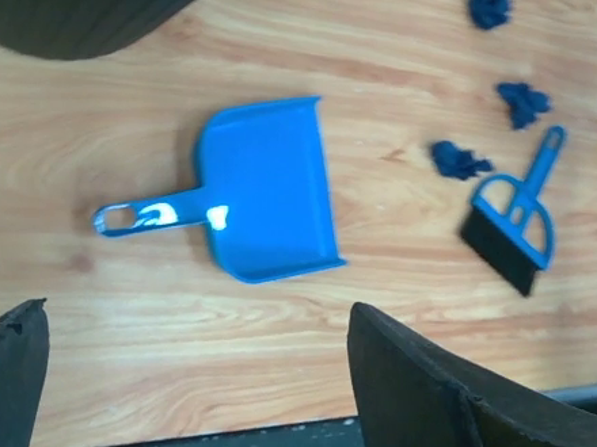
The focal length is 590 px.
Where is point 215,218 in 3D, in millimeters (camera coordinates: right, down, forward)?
(-55, -3, 378)

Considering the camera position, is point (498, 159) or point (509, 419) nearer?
point (509, 419)

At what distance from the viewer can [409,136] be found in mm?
497

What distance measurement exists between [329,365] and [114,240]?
0.19 metres

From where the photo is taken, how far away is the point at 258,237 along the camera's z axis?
0.41m

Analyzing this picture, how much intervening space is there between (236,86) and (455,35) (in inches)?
8.59

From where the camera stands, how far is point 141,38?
37.4cm

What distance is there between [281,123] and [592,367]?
1.348 feet

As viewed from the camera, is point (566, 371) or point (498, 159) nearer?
point (498, 159)

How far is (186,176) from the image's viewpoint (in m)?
0.39

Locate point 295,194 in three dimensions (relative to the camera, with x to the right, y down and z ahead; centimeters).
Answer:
(-0.5, -2.1, 43.1)

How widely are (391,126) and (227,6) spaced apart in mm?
162

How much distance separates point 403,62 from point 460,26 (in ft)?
0.25

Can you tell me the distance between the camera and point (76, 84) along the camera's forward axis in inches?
13.73

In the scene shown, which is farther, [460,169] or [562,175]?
[562,175]

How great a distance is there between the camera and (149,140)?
374 millimetres

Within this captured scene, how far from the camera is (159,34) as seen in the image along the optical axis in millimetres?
380

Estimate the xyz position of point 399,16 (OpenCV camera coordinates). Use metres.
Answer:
(0.078, -0.166, 0.494)

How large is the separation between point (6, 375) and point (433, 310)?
435 mm

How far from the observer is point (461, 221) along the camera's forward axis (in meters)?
0.53

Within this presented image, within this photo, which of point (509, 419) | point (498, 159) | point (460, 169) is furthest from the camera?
point (498, 159)

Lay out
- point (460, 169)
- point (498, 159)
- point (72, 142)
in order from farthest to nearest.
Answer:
point (498, 159) → point (460, 169) → point (72, 142)

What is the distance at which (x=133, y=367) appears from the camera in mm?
363
